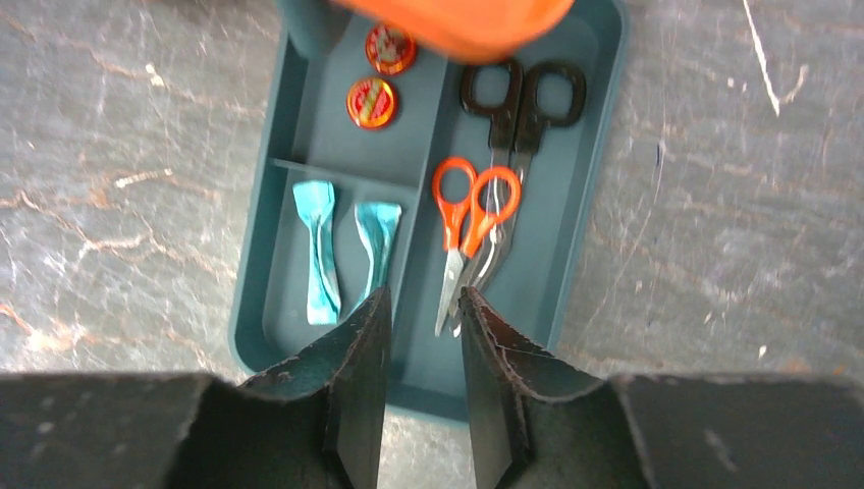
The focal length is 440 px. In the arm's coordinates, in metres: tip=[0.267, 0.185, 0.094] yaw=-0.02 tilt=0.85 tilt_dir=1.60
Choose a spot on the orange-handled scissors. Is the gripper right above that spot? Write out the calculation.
Orange-handled scissors: at (484, 219)
Spot straight below the gripper: (435, 271)
Offset right in the image ≈ 0.024 m
Offset up in the image ≈ 0.026 m
Image right, in the arm's axes = (cos(yaw), sin(yaw)) = (cos(-0.02), sin(-0.02)) = (1.000, -0.020)
Image up, in the arm's axes = (-sin(yaw), cos(yaw)) = (0.020, 1.000)
Move = offset right × image right + offset up × image up = 0.024 × (1.000, -0.020) + 0.026 × (0.020, 1.000) = (0.025, 0.026) m
Target = tip + move = (0.267, 0.185) + (0.025, 0.026) = (0.292, 0.211) m
Distance to move = √(0.025² + 0.026²) = 0.036 m
Lined up (within 0.02 m)? 0.036 ≥ 0.02, so no
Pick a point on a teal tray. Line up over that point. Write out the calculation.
Teal tray: at (376, 163)
Spot straight below the gripper: (435, 271)
Offset right in the image ≈ -0.031 m
Offset up in the image ≈ 0.056 m
Image right, in the arm's axes = (cos(yaw), sin(yaw)) = (cos(-0.02), sin(-0.02)) = (1.000, -0.020)
Image up, in the arm's axes = (-sin(yaw), cos(yaw)) = (0.020, 1.000)
Move = offset right × image right + offset up × image up = -0.031 × (1.000, -0.020) + 0.056 × (0.020, 1.000) = (-0.030, 0.057) m
Target = tip + move = (0.267, 0.185) + (-0.030, 0.057) = (0.237, 0.242) m
Distance to move = √((-0.030)² + 0.057²) = 0.064 m
Already lined up (within 0.02 m)? 0.064 ≥ 0.02, so no
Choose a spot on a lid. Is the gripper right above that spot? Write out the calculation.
Lid: at (370, 101)
Spot straight below the gripper: (435, 271)
Offset right in the image ≈ -0.033 m
Offset up in the image ≈ 0.086 m
Image right, in the arm's axes = (cos(yaw), sin(yaw)) = (cos(-0.02), sin(-0.02)) = (1.000, -0.020)
Image up, in the arm's axes = (-sin(yaw), cos(yaw)) = (0.020, 1.000)
Move = offset right × image right + offset up × image up = -0.033 × (1.000, -0.020) + 0.086 × (0.020, 1.000) = (-0.031, 0.087) m
Target = tip + move = (0.267, 0.185) + (-0.031, 0.087) = (0.236, 0.272) m
Distance to move = √((-0.031)² + 0.087²) = 0.092 m
Lined up (within 0.02 m)? 0.092 ≥ 0.02, so no
